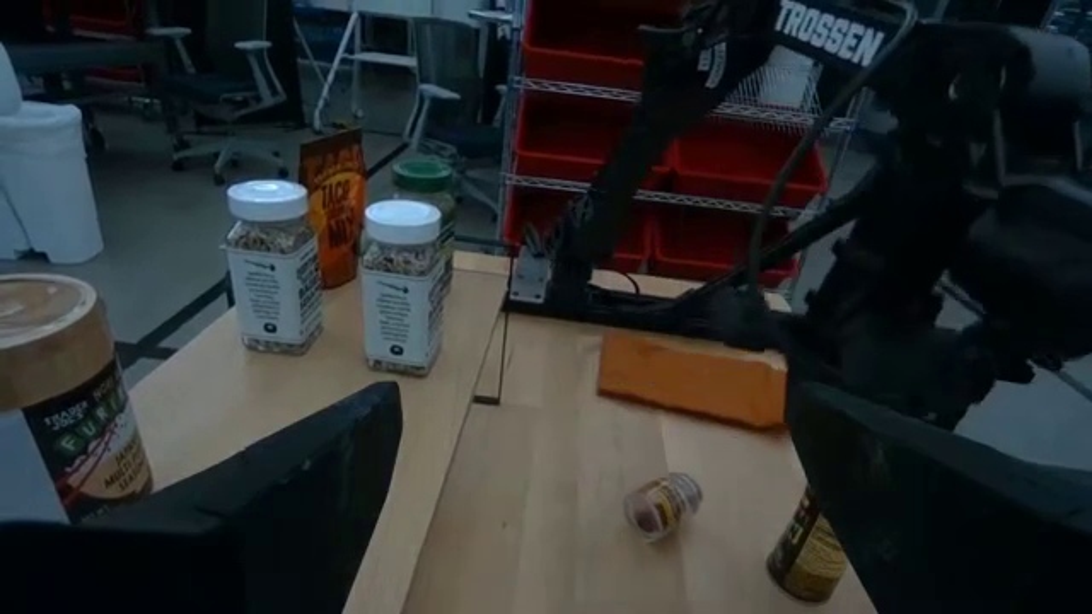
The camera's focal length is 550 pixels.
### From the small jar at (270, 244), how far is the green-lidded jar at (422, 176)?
approx. 0.116 meters

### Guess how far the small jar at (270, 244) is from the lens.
approx. 0.328 meters

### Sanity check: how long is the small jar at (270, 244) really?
approx. 0.109 meters

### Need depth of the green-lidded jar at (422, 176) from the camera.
approx. 0.396 meters

